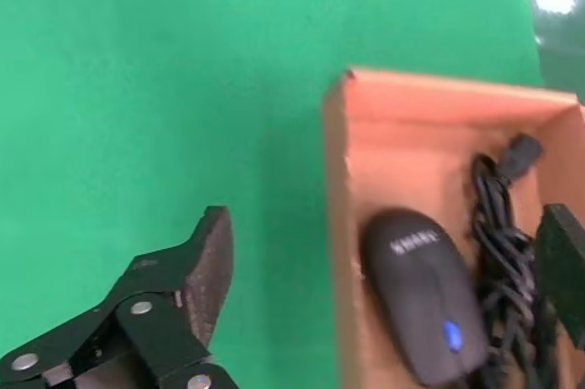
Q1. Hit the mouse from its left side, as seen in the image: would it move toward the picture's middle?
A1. no

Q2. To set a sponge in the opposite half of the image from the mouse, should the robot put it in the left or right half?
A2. left

